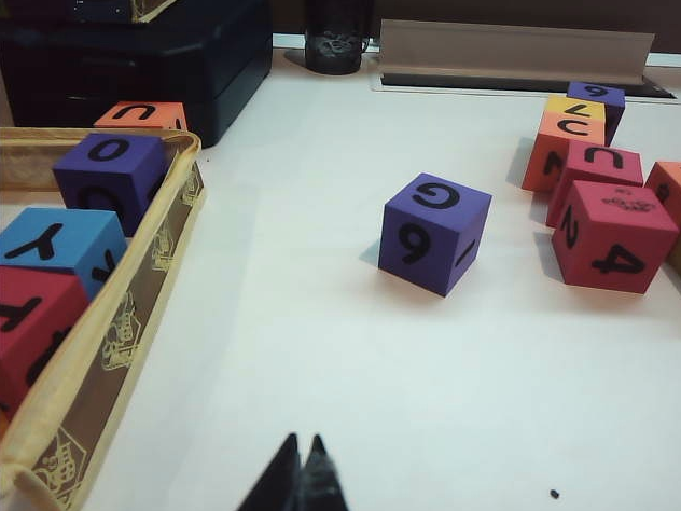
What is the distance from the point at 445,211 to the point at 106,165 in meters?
0.212

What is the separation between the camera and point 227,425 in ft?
0.751

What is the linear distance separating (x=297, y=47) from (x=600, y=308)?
0.572 meters

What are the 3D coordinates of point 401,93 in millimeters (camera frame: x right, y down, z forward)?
(73, -194, 585)

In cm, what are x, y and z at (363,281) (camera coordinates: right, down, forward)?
(1.5, 1.7, 31.2)

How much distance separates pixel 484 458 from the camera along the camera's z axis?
8.65 inches

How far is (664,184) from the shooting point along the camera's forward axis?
342mm

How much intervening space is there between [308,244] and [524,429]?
18.0 centimetres

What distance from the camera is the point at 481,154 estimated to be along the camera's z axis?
46.3cm

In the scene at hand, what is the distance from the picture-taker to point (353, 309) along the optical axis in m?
0.292

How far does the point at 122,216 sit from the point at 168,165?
54mm

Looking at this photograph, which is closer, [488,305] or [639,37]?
[488,305]

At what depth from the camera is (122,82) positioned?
39.9 centimetres

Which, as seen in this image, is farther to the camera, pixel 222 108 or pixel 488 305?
pixel 222 108

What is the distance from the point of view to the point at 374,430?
0.751 ft

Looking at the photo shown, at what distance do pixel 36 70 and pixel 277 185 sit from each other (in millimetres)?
213

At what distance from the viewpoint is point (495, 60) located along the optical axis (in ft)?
2.174

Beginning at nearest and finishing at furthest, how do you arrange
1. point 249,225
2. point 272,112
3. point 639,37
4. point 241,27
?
point 249,225, point 241,27, point 272,112, point 639,37

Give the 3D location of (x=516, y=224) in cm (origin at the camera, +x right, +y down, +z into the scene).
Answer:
(13.5, -2.3, 37.1)

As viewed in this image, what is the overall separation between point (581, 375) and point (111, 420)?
23.3 centimetres

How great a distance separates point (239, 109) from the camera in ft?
1.662

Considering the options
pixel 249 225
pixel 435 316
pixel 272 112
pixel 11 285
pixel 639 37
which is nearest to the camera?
pixel 11 285
